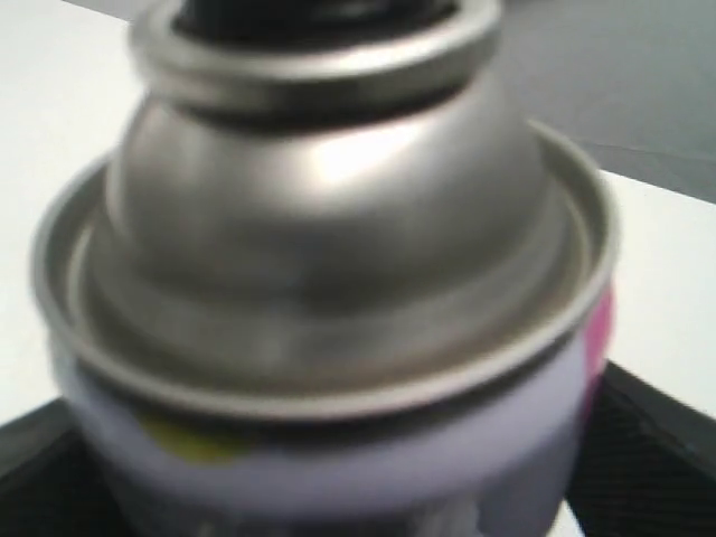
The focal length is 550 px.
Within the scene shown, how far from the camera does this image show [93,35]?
19.05 inches

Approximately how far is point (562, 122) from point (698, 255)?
0.377 meters

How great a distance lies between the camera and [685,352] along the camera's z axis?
0.206 metres

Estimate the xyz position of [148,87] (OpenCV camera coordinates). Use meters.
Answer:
(-0.149, -0.113, 0.396)

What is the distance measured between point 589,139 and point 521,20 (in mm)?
141

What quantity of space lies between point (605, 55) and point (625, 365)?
1.370 feet

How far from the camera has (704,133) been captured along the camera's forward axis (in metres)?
0.519

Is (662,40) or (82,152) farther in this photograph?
(662,40)

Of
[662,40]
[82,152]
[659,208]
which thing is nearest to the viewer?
[659,208]

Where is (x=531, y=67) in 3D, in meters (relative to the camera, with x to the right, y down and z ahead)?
(0.181, -0.185, 0.574)

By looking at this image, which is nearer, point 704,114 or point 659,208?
point 659,208

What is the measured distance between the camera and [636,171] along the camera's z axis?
0.574 meters

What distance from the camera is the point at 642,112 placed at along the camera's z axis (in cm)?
53.8

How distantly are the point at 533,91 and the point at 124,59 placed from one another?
15.71 inches

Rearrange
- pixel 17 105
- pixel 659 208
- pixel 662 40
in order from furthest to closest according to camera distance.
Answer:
pixel 662 40
pixel 17 105
pixel 659 208

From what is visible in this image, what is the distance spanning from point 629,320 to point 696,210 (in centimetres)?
8.8

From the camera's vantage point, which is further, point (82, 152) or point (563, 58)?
point (563, 58)

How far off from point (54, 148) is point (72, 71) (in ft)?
0.396

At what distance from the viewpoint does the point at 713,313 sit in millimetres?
219

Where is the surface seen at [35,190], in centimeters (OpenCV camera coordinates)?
(-17.5, -3.0, 30.3)

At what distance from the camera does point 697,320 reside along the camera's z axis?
217 mm

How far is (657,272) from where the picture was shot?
0.238 m

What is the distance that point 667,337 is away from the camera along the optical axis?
21.2cm
